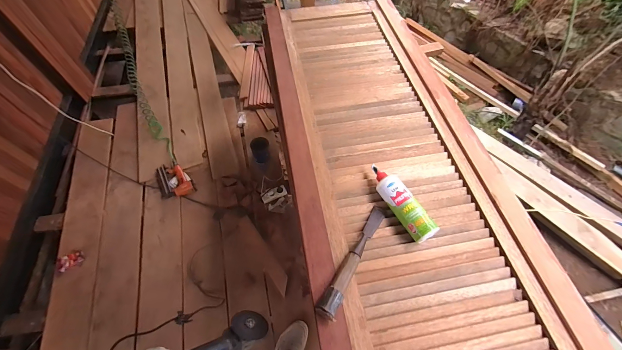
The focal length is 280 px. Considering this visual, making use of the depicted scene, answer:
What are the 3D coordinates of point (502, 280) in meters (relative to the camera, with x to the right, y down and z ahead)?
(0.458, 0.252, 0.664)

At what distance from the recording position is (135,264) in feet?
4.535

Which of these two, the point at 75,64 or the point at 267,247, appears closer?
the point at 267,247

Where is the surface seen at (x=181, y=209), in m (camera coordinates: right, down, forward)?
(-0.703, 0.187, 1.508)

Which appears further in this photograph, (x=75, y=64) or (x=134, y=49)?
(x=134, y=49)

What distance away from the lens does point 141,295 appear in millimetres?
1303

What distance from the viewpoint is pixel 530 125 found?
7.618ft

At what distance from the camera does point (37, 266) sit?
1.419 metres

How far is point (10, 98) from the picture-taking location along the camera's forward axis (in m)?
1.415

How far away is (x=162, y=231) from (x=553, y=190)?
2.768 metres

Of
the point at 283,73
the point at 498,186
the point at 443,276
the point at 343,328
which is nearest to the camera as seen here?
the point at 343,328

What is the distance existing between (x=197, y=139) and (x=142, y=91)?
61.3cm

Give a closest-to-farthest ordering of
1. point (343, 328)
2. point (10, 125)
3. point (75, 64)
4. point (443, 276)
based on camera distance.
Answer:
point (343, 328), point (443, 276), point (10, 125), point (75, 64)

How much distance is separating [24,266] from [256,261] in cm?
113.2

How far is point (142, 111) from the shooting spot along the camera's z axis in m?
1.810

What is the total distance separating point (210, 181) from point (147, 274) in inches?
21.82

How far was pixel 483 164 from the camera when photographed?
0.815 meters

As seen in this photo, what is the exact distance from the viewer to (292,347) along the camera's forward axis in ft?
3.743

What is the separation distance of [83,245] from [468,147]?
5.896ft

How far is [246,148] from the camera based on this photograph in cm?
173.6

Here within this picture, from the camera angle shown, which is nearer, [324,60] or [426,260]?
[426,260]

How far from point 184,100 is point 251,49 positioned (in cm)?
65.1

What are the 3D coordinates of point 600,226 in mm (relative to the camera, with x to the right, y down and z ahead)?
(2017, 359, 1929)
